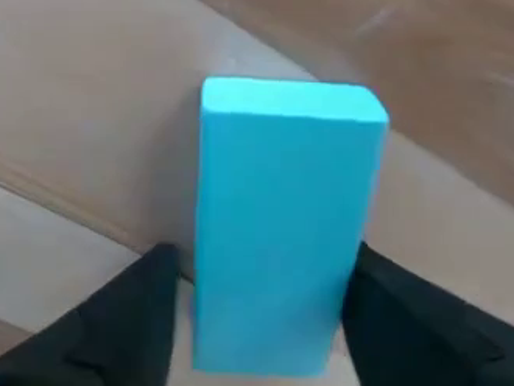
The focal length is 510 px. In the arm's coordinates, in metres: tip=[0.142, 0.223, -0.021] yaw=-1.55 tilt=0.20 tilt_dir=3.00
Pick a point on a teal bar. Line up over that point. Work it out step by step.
Teal bar: at (282, 214)
Spot straight below the gripper: (264, 263)
Error right in the image: about 0.000 m
Error up in the image: about 0.023 m
Image right, in the arm's axes = (cos(yaw), sin(yaw)) = (cos(-1.55), sin(-1.55)) = (0.021, -1.000)
Image up, in the arm's axes = (-sin(yaw), cos(yaw)) = (1.000, 0.021)
Move = error right * image right + error up * image up = 0.000 * (0.021, -1.000) + 0.023 * (1.000, 0.021) = (0.023, 0.000) m
Goal = tip + move = (0.142, 0.223) + (0.023, 0.000) = (0.165, 0.223) m
Distance to move = sqrt(0.023^2 + 0.000^2) = 0.023 m
Lined up before moving (within 0.02 m)? 0.023 >= 0.02, so no
